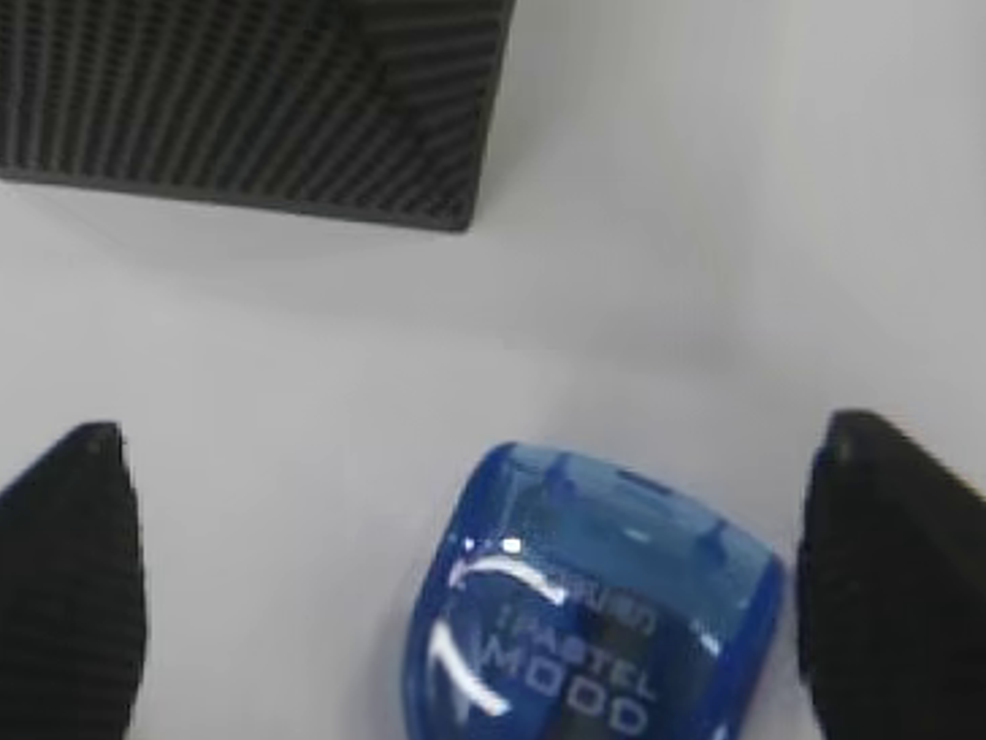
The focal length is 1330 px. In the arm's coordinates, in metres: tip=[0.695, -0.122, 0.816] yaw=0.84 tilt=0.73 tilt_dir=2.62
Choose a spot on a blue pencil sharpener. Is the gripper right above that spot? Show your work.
Blue pencil sharpener: at (597, 689)
Going straight down, the gripper lands at: (506, 477)
Error right in the picture ≈ 0.010 m
Error up in the picture ≈ -0.022 m
Picture right, in the arm's axes = (cos(yaw), sin(yaw)) = (cos(0.84), sin(0.84)) = (0.667, 0.745)
Picture up, in the arm's axes = (-sin(yaw), cos(yaw)) = (-0.745, 0.667)
Move = error right · picture right + error up · picture up = 0.010 · (0.667, 0.745) + (-0.022) · (-0.745, 0.667) = (0.023, -0.007) m
Goal = tip + move = (0.695, -0.122) + (0.023, -0.007) = (0.718, -0.129) m
Distance to move = √(0.023² + (-0.007)²) = 0.024 m
Lined up (within 0.02 m)? 0.024 ≥ 0.02, so no
